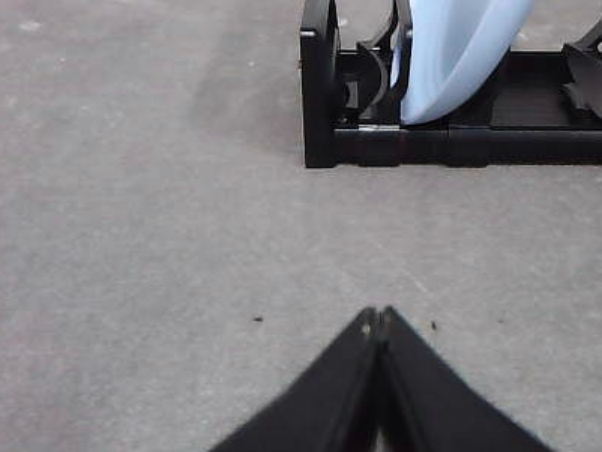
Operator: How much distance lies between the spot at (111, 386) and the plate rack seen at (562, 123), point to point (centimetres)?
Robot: 29.0
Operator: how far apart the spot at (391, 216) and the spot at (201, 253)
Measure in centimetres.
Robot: 9.4
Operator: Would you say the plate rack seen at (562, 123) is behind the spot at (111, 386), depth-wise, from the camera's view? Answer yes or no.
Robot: Yes.
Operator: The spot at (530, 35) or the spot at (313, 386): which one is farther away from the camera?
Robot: spot at (530, 35)
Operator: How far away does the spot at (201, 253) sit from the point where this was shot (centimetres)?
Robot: 32.7
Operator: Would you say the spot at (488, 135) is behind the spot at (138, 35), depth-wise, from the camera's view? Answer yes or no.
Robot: No.
